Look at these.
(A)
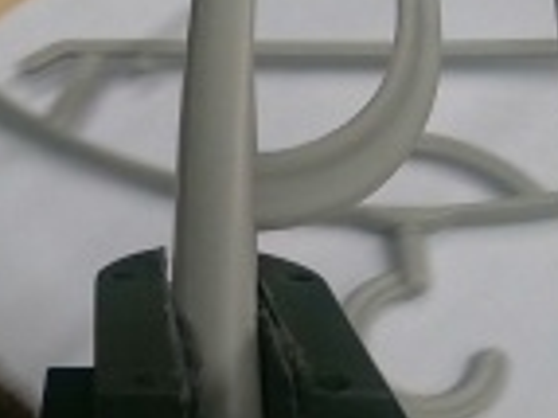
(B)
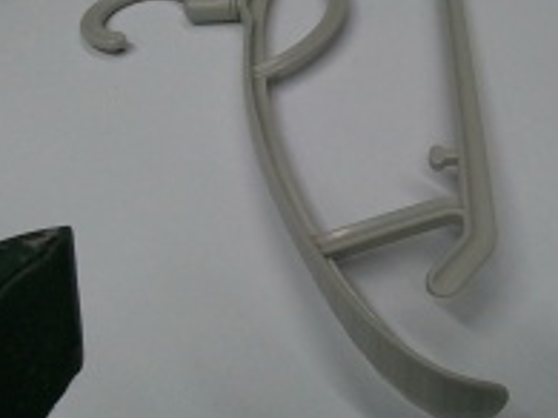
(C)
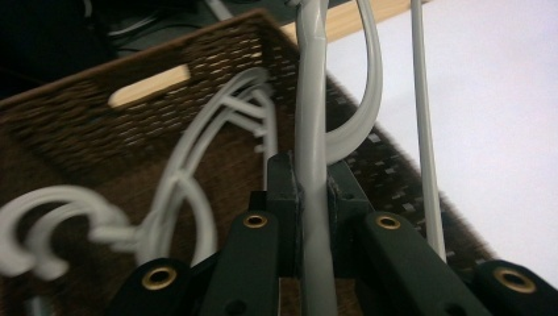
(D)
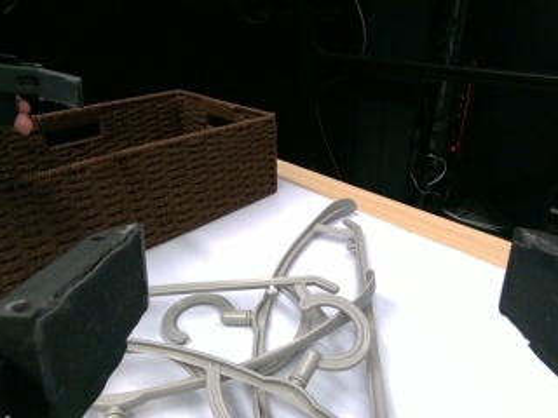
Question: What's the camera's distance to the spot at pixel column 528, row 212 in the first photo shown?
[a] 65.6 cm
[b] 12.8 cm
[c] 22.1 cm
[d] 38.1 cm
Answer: [d] 38.1 cm

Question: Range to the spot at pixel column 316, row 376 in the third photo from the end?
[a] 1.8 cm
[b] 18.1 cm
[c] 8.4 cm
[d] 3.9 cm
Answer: [b] 18.1 cm

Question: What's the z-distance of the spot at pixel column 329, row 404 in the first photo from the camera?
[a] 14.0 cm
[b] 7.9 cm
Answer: [b] 7.9 cm

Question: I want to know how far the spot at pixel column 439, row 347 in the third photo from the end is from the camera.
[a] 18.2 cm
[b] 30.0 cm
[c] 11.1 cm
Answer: [a] 18.2 cm

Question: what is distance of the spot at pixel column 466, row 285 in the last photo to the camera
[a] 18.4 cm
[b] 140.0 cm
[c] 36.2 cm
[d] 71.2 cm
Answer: [c] 36.2 cm

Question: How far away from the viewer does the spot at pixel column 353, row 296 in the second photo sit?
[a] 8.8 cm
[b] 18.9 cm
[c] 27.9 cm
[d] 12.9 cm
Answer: [b] 18.9 cm

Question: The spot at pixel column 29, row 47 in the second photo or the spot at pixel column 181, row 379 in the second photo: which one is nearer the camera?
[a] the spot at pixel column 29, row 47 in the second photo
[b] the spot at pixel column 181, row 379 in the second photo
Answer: [b] the spot at pixel column 181, row 379 in the second photo

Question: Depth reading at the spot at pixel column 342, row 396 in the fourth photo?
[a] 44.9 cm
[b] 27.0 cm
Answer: [b] 27.0 cm

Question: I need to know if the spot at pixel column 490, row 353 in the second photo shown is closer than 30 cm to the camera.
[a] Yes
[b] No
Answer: [a] Yes

